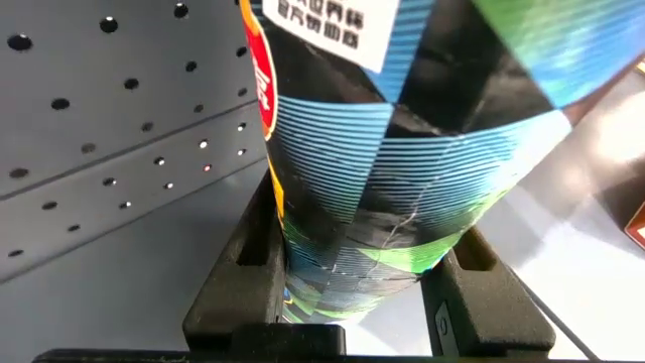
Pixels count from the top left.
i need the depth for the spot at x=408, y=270 3.3 inches
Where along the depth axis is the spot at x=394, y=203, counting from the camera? 2.4 inches
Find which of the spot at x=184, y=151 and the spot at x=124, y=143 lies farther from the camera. the spot at x=184, y=151
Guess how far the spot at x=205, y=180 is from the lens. 8.0 inches
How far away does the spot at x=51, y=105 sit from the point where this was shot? 4.7 inches
